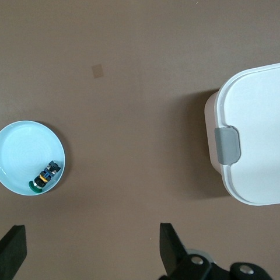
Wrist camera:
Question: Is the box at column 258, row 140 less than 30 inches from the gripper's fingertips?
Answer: Yes.

